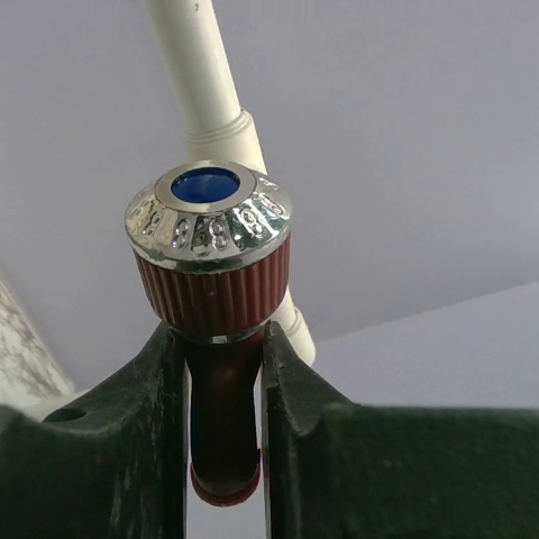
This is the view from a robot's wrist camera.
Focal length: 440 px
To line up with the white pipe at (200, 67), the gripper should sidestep left.
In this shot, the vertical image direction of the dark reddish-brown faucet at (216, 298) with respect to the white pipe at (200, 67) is down.
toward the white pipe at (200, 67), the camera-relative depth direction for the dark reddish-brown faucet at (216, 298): farther
